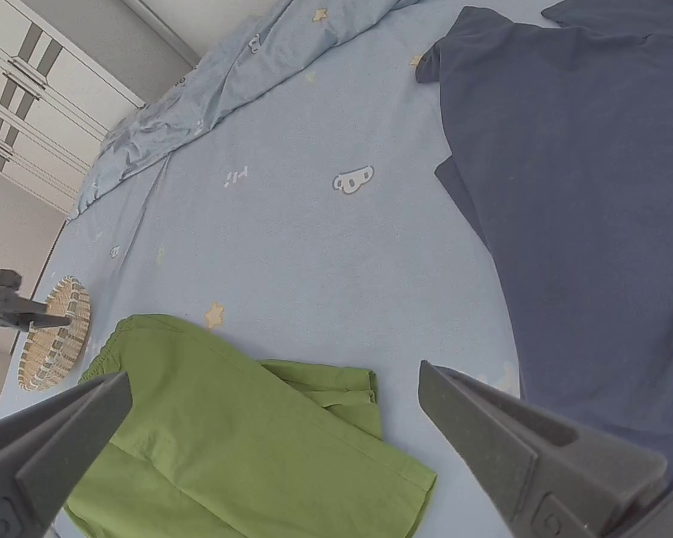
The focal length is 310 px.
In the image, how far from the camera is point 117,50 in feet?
3.165

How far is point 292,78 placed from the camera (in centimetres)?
53.5

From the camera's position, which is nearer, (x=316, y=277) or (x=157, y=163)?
(x=316, y=277)

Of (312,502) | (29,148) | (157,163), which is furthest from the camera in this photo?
(29,148)

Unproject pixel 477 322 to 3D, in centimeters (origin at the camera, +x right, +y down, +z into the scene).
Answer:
(10.9, 4.3, 23.8)

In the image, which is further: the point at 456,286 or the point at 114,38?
the point at 114,38

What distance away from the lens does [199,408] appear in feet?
1.020

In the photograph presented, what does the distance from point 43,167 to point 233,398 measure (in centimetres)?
221.2

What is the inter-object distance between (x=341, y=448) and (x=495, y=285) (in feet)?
0.567

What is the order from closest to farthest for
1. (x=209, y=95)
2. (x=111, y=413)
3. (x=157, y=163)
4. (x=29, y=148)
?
(x=111, y=413)
(x=209, y=95)
(x=157, y=163)
(x=29, y=148)

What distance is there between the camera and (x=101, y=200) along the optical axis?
0.884m

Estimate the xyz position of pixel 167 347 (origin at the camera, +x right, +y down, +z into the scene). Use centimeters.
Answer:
(-20.7, 10.5, 35.2)

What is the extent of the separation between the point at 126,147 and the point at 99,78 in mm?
606

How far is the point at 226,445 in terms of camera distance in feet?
0.919

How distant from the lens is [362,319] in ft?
0.932

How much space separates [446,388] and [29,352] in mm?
890

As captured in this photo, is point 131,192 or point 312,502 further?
point 131,192

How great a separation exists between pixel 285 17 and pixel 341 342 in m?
0.676

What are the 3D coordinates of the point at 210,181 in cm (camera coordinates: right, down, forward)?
(-22.8, -15.8, 51.9)

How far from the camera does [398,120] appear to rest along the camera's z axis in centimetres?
35.5

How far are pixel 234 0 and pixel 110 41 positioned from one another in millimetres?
647

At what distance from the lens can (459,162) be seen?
29.0cm

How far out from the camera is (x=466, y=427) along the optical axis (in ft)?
0.252
